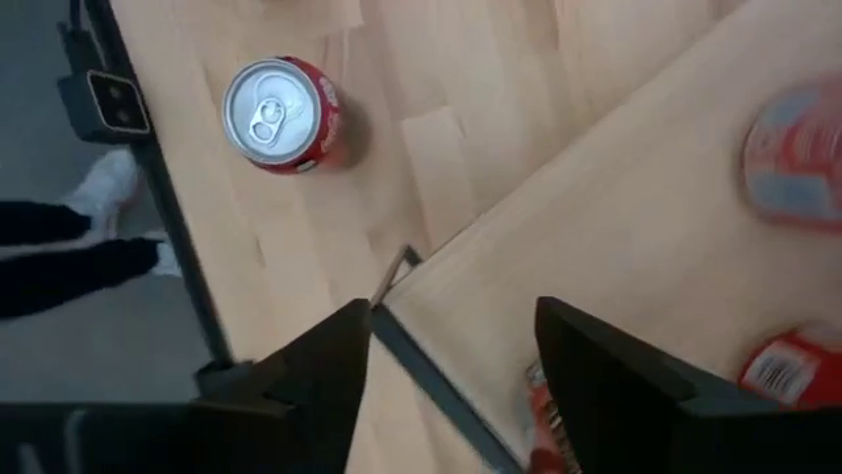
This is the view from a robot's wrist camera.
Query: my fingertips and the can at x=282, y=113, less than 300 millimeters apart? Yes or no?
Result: Yes.
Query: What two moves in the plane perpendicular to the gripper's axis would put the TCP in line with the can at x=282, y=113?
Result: 81 millimeters left / 39 millimeters up.
